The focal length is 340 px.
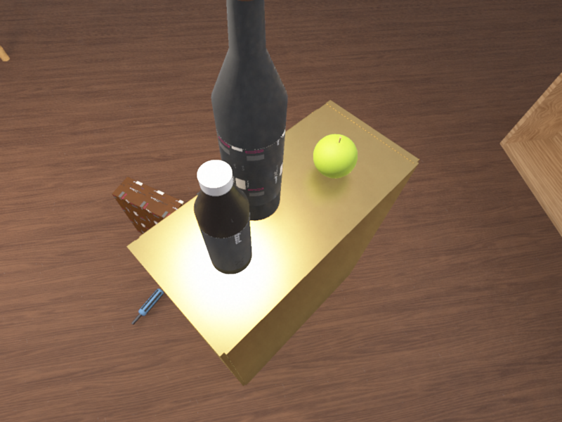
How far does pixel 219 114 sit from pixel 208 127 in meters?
0.98

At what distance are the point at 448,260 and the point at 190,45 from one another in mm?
1364

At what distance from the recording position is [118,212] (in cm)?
104.8

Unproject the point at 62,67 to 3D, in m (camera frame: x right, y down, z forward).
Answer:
(-0.904, -0.595, 1.389)

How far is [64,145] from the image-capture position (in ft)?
3.86

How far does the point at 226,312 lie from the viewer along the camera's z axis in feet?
1.33

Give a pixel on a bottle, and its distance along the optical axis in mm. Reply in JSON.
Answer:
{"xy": [223, 219], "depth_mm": 319}

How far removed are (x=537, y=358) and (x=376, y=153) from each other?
2.550 feet

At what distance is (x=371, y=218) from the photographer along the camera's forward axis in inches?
21.50

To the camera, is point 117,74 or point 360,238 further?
point 117,74

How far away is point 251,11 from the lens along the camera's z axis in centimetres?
25.0

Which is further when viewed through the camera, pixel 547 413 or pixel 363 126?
pixel 547 413

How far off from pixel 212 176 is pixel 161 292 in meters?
0.71

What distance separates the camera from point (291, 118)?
1293 mm

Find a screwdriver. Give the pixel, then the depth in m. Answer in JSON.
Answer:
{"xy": [149, 304], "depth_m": 0.887}

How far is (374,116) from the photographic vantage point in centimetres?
131.9

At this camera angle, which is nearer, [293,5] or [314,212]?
[314,212]

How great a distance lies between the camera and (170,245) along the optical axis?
0.45 metres

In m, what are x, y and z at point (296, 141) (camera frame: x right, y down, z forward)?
(0.025, -0.116, 0.555)
